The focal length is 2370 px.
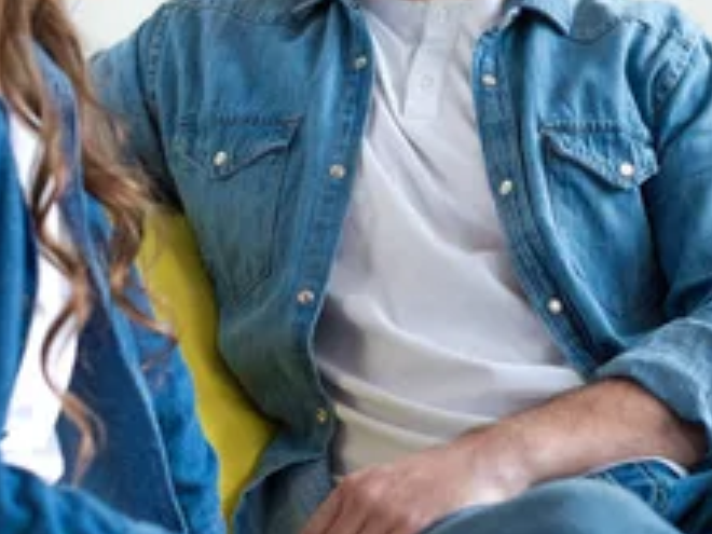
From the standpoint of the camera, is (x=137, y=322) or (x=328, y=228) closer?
(x=137, y=322)

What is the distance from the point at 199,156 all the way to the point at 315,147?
0.35 feet

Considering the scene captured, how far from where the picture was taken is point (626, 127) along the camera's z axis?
2028 millimetres

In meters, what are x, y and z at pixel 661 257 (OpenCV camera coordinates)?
(0.26, -0.01, 2.02)

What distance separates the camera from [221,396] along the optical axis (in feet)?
6.51

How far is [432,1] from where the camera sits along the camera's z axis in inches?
83.1

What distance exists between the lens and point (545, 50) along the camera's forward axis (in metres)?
2.06

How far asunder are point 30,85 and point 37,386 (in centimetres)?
18

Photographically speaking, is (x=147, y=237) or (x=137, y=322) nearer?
(x=137, y=322)

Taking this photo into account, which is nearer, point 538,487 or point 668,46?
point 538,487

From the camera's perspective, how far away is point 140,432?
1.51 meters

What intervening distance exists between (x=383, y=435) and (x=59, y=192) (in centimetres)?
51

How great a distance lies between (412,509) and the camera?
1.71 metres

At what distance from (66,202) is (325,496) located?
0.46m

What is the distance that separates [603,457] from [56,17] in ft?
1.74

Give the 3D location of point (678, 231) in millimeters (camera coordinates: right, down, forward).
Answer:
(273, -30, 2002)

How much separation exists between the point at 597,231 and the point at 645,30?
217 mm

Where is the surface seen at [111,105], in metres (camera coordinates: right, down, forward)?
(-0.21, -0.14, 2.05)

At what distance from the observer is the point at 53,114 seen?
57.4 inches

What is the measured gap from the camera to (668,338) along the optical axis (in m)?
1.86

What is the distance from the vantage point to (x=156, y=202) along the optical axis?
6.70ft
